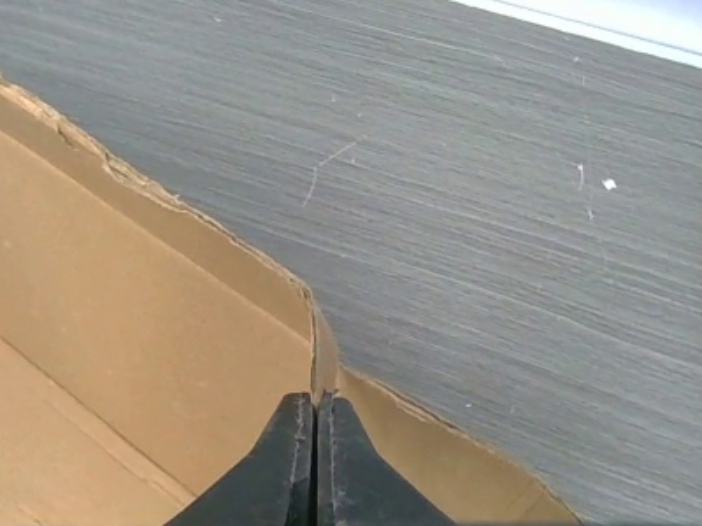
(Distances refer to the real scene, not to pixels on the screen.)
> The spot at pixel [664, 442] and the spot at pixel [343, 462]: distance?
Taking depth into account, the spot at pixel [664, 442] and the spot at pixel [343, 462] are 12.0 inches apart.
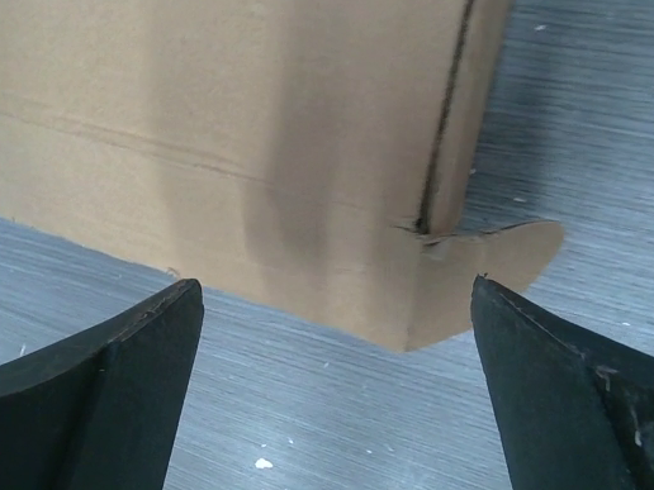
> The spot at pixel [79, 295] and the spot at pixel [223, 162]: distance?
Taking depth into account, the spot at pixel [79, 295] and the spot at pixel [223, 162] are 7.3 inches apart.
